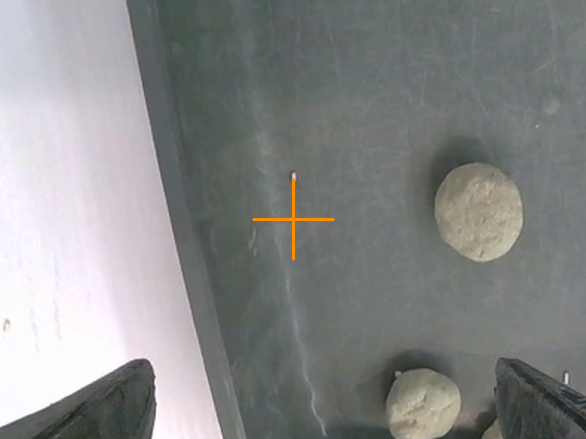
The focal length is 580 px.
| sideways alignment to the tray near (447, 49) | Right 4.5 cm |
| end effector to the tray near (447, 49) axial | 12.3 cm |
